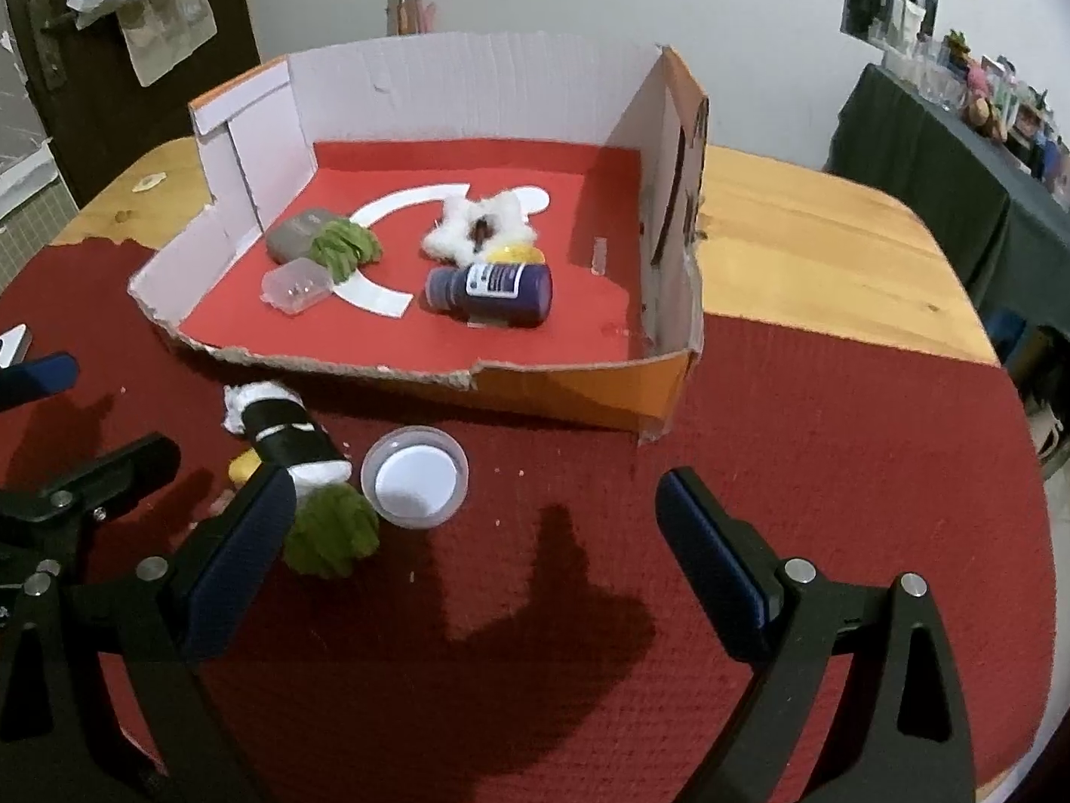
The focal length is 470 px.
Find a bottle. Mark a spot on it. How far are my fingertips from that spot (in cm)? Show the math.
Where the fingertips would meet: at (478, 471), depth ~ 12.9 cm
Bottle: at (499, 293), depth ~ 21.1 cm
Forward = object depth - fingertip depth = 21.1 - 12.9 = 8.2 cm
Right of the fingertips ~ 1.0 cm
Down from the fingertips ~ -5.9 cm
Distance = sqrt(forward**2 + right**2 + down**2) = sqrt(8.2**2 + 1.0**2 + (-5.9)**2) = 10.2 cm
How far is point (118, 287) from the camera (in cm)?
28.9
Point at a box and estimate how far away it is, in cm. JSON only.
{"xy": [377, 129], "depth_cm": 32.5}
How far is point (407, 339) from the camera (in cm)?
22.8
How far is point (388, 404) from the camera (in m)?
0.207
